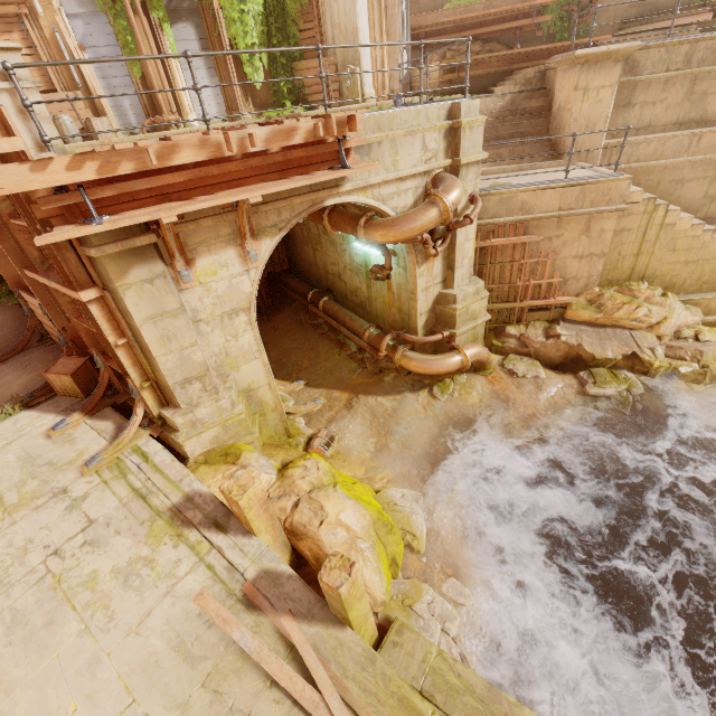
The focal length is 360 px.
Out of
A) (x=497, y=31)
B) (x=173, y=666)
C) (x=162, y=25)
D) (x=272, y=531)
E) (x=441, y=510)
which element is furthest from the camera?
(x=497, y=31)

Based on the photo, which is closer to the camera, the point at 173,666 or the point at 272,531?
the point at 173,666

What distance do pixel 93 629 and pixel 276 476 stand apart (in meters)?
3.14

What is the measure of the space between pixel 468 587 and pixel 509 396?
5025 mm

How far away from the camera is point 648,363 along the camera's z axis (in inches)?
378

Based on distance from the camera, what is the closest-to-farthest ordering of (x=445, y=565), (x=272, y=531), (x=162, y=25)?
(x=272, y=531) → (x=445, y=565) → (x=162, y=25)

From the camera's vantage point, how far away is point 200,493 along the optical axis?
5785mm

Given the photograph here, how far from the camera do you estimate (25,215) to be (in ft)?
15.7

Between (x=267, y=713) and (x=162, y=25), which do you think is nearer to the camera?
(x=267, y=713)

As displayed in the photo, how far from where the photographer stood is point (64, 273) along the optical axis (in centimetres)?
529

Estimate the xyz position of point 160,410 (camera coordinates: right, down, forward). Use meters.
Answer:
(-3.63, 0.96, 6.58)

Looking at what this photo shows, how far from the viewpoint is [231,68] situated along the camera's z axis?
535 inches

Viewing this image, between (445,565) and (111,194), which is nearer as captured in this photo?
(111,194)

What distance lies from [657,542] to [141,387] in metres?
10.1

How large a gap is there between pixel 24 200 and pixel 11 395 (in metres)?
4.49

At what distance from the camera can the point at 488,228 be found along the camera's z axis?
925 cm

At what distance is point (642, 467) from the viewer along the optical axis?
26.7ft

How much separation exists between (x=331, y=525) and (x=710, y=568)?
6962 millimetres

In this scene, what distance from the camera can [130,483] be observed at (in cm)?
590

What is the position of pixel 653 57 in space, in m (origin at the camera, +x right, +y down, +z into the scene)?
(7.80, -7.92, 9.44)

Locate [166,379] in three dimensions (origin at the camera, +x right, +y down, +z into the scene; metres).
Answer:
(-3.29, 0.37, 6.14)

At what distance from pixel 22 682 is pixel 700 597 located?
10023 millimetres

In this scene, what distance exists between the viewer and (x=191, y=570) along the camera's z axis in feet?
16.4
